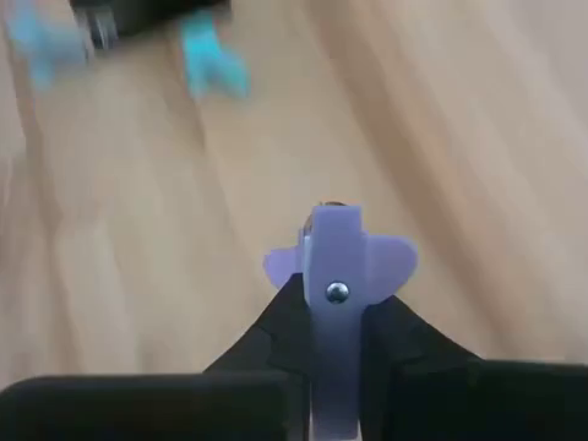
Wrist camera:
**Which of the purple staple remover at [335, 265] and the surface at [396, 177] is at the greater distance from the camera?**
The surface at [396, 177].

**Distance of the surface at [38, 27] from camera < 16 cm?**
No.

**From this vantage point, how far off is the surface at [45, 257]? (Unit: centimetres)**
29.3 cm.

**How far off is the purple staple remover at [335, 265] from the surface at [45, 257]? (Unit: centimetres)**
28.6 cm.

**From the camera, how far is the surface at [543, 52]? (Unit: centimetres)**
29.1 cm.

